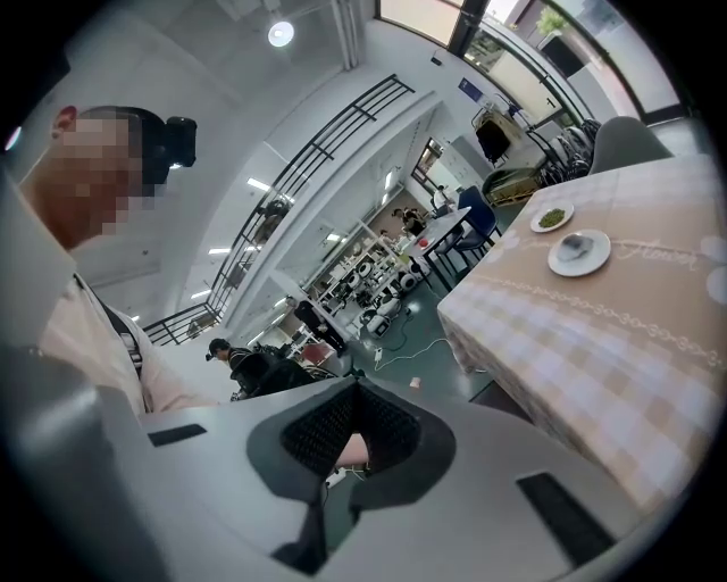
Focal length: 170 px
checking depth order, pixel (x=502, y=248) or pixel (x=306, y=313) nearer the camera?
Answer:
pixel (x=502, y=248)
I'd like the distance from the camera to pixel (x=322, y=304). Report lengths in mm. Leave out the unit.
Answer:
3714
How far into the scene is pixel (x=491, y=267), counting from the camera (mm)? Leave out the unit.
Answer:
464
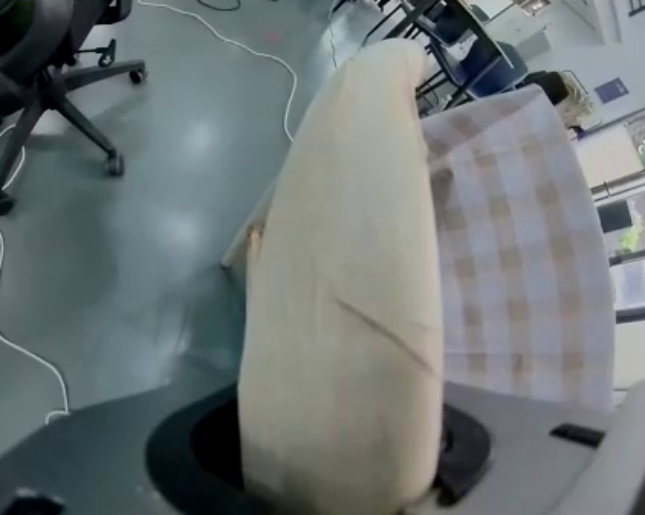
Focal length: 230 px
checking depth order, pixel (x=207, y=63) or pixel (x=159, y=158) nearer the camera?
Answer:
pixel (x=159, y=158)
I'd like the distance from the camera to pixel (x=132, y=318). Report lengths in mm. Leave out the unit.
Answer:
494
How far into the scene is pixel (x=135, y=229), counting from the camera (mm)? Leave out the unit.
Answer:
532
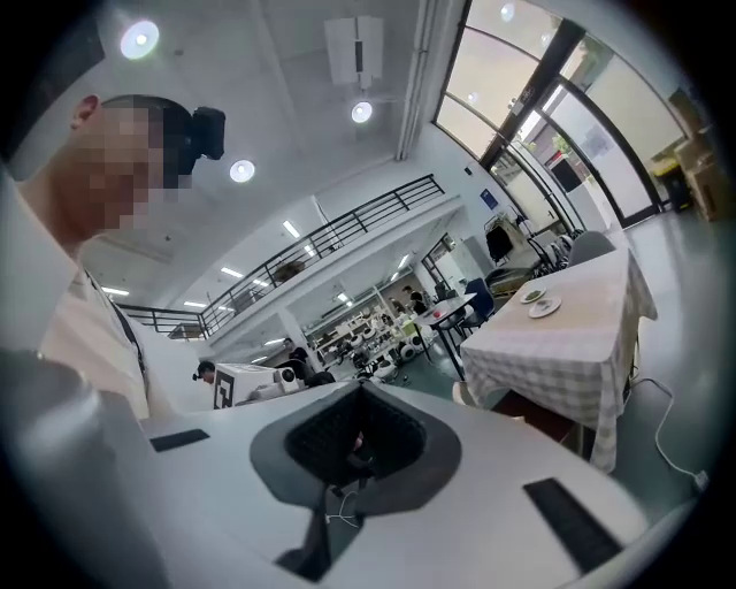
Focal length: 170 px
checking depth order, pixel (x=515, y=234) or pixel (x=374, y=177) nearer the camera?
Answer:
pixel (x=515, y=234)
I'd like the distance from the camera to pixel (x=462, y=196). Report lengths in mm. Leave out the unit.
Answer:
3724
How far into the scene is pixel (x=262, y=159), counting from the camera (mm)? Leave out the unit.
Answer:
2995
